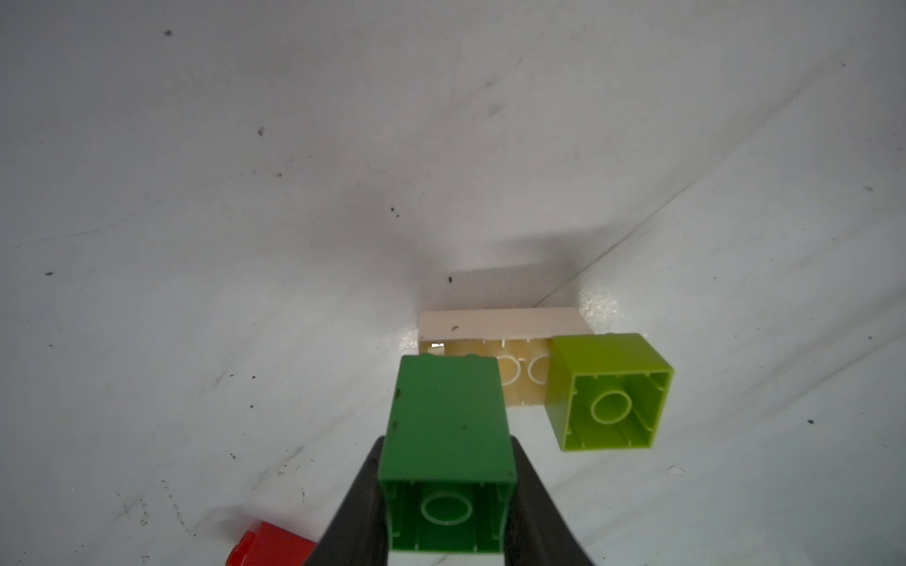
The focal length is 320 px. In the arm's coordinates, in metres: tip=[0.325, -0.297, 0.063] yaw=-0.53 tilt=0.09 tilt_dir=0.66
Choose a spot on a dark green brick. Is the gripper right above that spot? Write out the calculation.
Dark green brick: pixel (448, 421)
Spot straight below the gripper: (449, 455)
Offset right in the image ≈ 0.000 m
Offset up in the image ≈ 0.015 m
Image right, in the arm's axes = (cos(yaw), sin(yaw)) = (cos(-0.53), sin(-0.53)) = (0.863, -0.506)
Image up, in the arm's axes = (-sin(yaw), cos(yaw)) = (0.506, 0.863)
Move = offset right * image right + offset up * image up = 0.000 * (0.863, -0.506) + 0.015 * (0.506, 0.863) = (0.008, 0.013) m
Goal = tip + move = (0.325, -0.297) + (0.008, 0.013) = (0.333, -0.284) m
Length of the move = sqrt(0.008^2 + 0.013^2) = 0.015 m
Lined up (within 0.02 m)? 0.015 < 0.02, so yes
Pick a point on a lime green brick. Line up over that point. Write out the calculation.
Lime green brick: pixel (608, 392)
Spot straight below the gripper: (449, 455)
Offset right in the image ≈ 0.051 m
Offset up in the image ≈ 0.014 m
Image right, in the arm's axes = (cos(yaw), sin(yaw)) = (cos(-0.53), sin(-0.53)) = (0.863, -0.506)
Image up, in the arm's axes = (-sin(yaw), cos(yaw)) = (0.506, 0.863)
Move = offset right * image right + offset up * image up = 0.051 * (0.863, -0.506) + 0.014 * (0.506, 0.863) = (0.051, -0.014) m
Goal = tip + move = (0.325, -0.297) + (0.051, -0.014) = (0.376, -0.311) m
Length of the move = sqrt(0.051^2 + (-0.014)^2) = 0.053 m
Lined up already (within 0.02 m)? 0.053 >= 0.02, so no
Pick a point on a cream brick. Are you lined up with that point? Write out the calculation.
Cream brick: pixel (489, 326)
Spot straight below the gripper: (449, 455)
Offset right in the image ≈ 0.017 m
Offset up in the image ≈ 0.021 m
Image right, in the arm's axes = (cos(yaw), sin(yaw)) = (cos(-0.53), sin(-0.53)) = (0.863, -0.506)
Image up, in the arm's axes = (-sin(yaw), cos(yaw)) = (0.506, 0.863)
Move = offset right * image right + offset up * image up = 0.017 * (0.863, -0.506) + 0.021 * (0.506, 0.863) = (0.025, 0.010) m
Goal = tip + move = (0.325, -0.297) + (0.025, 0.010) = (0.350, -0.287) m
Length of the move = sqrt(0.025^2 + 0.010^2) = 0.027 m
Lined up (within 0.02 m)? 0.027 >= 0.02, so no
